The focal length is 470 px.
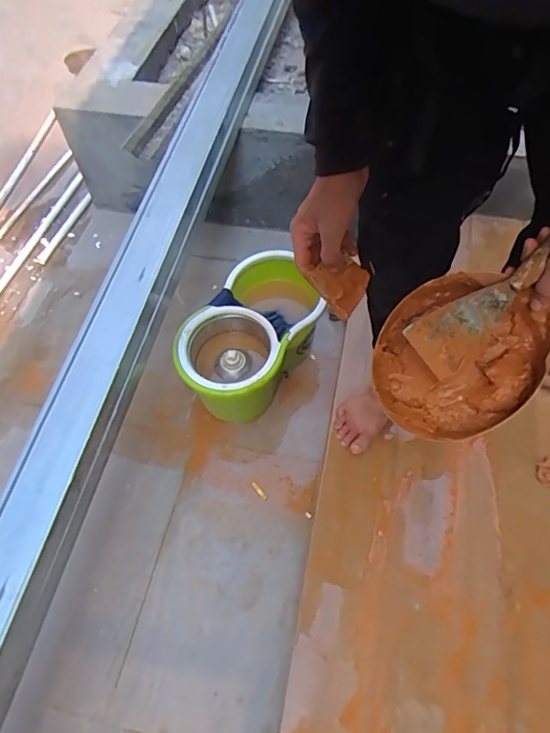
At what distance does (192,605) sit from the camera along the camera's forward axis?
1.038 meters

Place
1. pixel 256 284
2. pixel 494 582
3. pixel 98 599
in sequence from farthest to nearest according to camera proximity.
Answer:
pixel 256 284, pixel 98 599, pixel 494 582

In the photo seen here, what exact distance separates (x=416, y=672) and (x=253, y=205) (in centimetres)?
129.4

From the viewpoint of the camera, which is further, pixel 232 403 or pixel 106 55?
pixel 106 55

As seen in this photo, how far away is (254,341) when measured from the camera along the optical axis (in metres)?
1.266

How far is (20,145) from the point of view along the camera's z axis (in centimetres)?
218.4

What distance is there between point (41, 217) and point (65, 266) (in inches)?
17.95

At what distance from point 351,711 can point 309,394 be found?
0.715 m

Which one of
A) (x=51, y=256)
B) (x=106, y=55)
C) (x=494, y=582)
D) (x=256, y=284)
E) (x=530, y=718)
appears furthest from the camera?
(x=51, y=256)

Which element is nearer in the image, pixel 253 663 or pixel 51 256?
pixel 253 663

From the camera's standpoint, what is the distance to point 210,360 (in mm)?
1183

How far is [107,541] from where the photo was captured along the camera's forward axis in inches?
42.15

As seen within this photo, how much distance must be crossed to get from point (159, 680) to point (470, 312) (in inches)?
37.32

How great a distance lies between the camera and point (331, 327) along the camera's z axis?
1.417 metres

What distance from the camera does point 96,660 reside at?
0.970 meters

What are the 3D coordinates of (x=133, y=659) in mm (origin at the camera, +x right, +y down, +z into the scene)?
(-296, 612, 983)

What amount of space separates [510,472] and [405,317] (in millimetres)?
636

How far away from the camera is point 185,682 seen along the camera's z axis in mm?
959

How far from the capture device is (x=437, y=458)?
1020 mm

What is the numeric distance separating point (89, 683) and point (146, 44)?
1861mm

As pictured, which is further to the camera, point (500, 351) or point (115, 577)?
point (115, 577)

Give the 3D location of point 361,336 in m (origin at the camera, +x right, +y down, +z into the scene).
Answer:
(0.217, -0.075, 1.174)

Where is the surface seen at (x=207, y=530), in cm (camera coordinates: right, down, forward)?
(-15.9, 38.7, 111.1)
